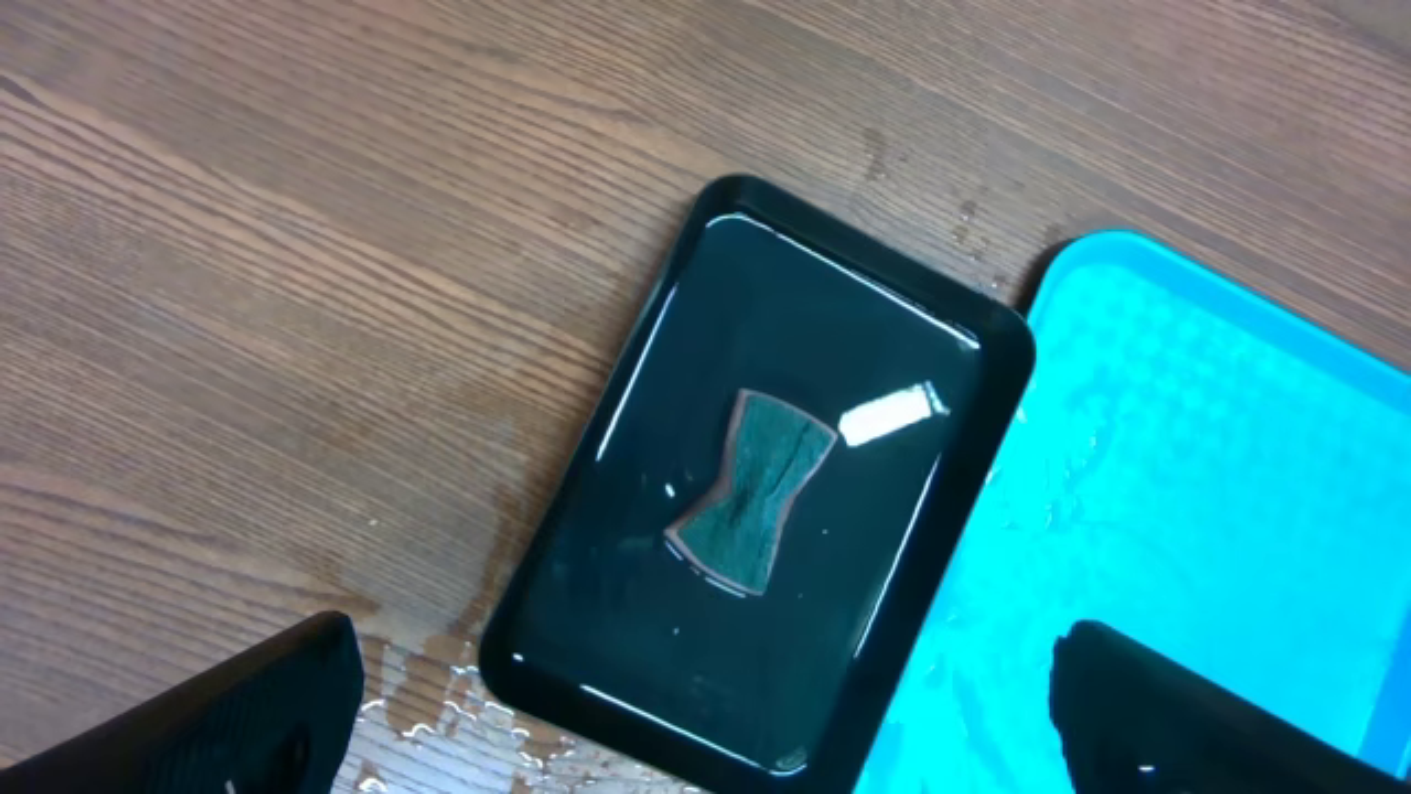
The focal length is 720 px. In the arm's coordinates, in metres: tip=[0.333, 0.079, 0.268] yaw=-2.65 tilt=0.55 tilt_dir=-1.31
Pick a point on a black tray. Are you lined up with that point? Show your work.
Black tray: pixel (640, 442)
Spot straight below the gripper: (635, 504)
Gap right in the picture ≈ 0.002 m
Gap up in the picture ≈ 0.032 m
Picture right, in the arm's axes = (cos(yaw), sin(yaw)) = (cos(-2.65), sin(-2.65)) = (-0.882, -0.472)
Picture up, in the arm's axes = (-sin(yaw), cos(yaw)) = (0.472, -0.882)
Move = gap right × picture right + gap up × picture up = 0.002 × (-0.882, -0.472) + 0.032 × (0.472, -0.882) = (0.013, -0.029) m
Target = tip + move = (0.333, 0.079) + (0.013, -0.029) = (0.346, 0.050) m
Distance to move = √(0.013² + (-0.029)²) = 0.032 m
Lined up (within 0.02 m)? 0.032 ≥ 0.02, so no
